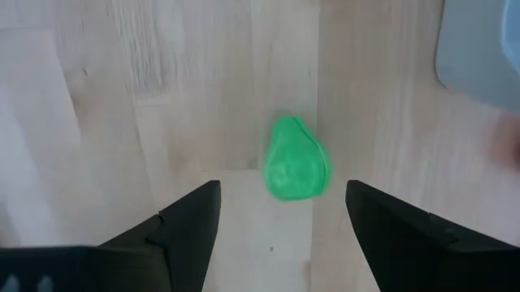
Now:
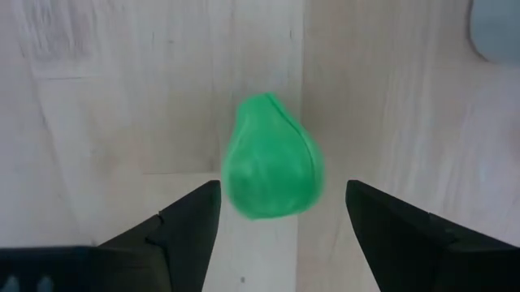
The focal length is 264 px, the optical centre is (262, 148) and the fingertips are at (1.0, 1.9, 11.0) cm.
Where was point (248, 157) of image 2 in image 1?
[282, 161]
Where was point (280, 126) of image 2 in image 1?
[303, 139]
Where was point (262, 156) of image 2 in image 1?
[292, 160]
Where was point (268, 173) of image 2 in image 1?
[296, 172]
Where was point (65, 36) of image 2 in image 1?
[155, 78]
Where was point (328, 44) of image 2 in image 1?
[335, 78]
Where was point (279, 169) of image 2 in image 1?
[303, 169]
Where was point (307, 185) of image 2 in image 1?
[320, 181]
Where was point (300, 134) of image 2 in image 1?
[316, 145]
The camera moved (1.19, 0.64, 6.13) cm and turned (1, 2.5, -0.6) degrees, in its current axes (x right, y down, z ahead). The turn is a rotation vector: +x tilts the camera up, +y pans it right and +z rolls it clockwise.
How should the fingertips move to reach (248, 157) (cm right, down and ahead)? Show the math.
In image 1: (282, 161)
Lens distortion: small
With the camera's turn undone = (282, 161) rotated by (-1, -2.5, 0.6) degrees = (270, 166)
Parallax in x = 270 - 248 = 22 px
Pixels from centre = 270 - 262 = 8 px
Depth = (focal length * move right - pixels from centre * move ahead) / parallax = (264 * 1.19 - 8 * 6.13) / 22 = (314.16 - 49.04) / 22 = 265.12 / 22 = 12.1 cm
Right of the camera = (x - centre x) * depth / focal length = (248 - 262) * 12.1 / 264 = -0.6 cm
Down from the camera = (y - centre y) * depth / focal length = (157 - 148) * 12.1 / 264 = 0.4 cm
Offset = (right, down, depth) - fingertips = (-0.6, 0.4, 12.1) - (1.0, 1.9, 11.0) = (-1.6, -1.5, 1.1) cm
Between the fingers? maybe
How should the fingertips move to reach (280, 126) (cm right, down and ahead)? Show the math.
In image 1: (303, 139)
Lens distortion: small
With the camera's turn undone = (303, 139) rotated by (-1, -2.5, 0.6) degrees = (291, 144)
Parallax in y = 144 - 126 = 18 px
Pixels from centre = 144 - 148 = -4 px
Depth = (focal length * move down - pixels from centre * move ahead) / parallax = (264 * 0.64 - (-4) * 6.13) / 18 = (168.96 - (-24.52)) / 18 = 193.48 / 18 = 10.7 cm
Right of the camera = (x - centre x) * depth / focal length = (280 - 262) * 10.7 / 264 = 0.7 cm
Down from the camera = (y - centre y) * depth / focal length = (126 - 148) * 10.7 / 264 = -0.9 cm
Offset = (right, down, depth) - fingertips = (0.7, -0.9, 10.7) - (1.0, 1.9, 11.0) = (-0.3, -2.8, -0.3) cm
Between the fingers? no
